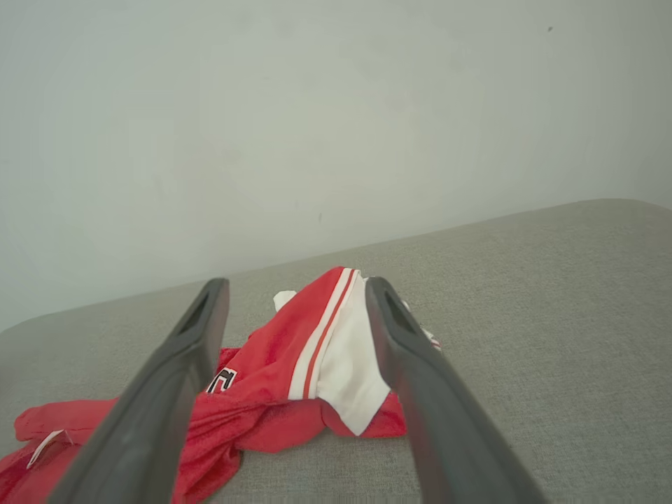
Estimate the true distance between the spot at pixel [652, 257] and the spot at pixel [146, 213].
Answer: About 0.716 metres.
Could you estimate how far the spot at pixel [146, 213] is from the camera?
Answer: About 0.619 metres.
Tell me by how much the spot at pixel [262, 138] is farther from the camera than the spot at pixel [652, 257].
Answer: About 0.219 metres.
